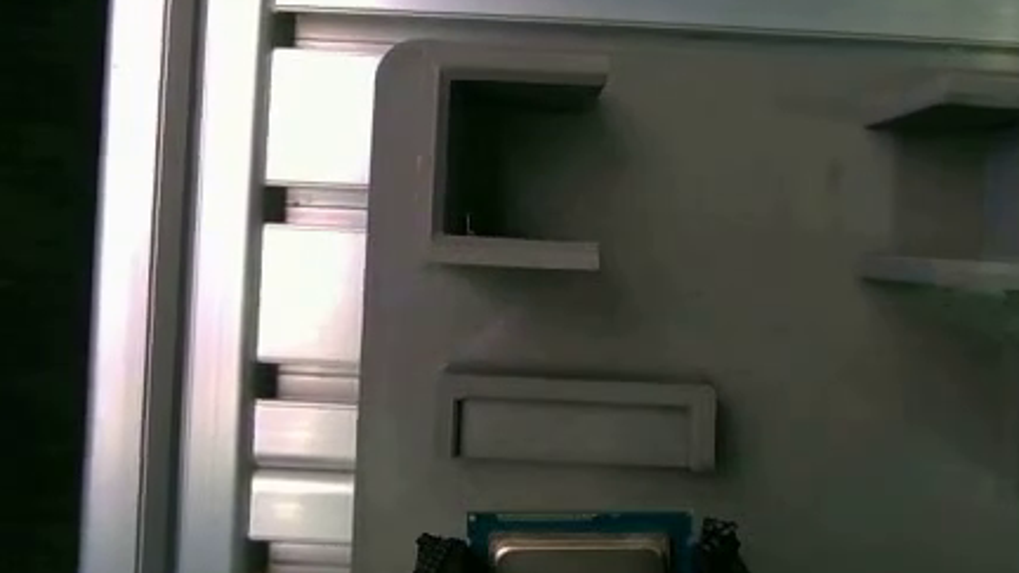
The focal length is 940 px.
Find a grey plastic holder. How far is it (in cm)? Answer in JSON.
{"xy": [1006, 163], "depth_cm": 19.6}
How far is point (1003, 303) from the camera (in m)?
0.206
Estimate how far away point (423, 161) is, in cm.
16.7
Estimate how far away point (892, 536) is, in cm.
20.4
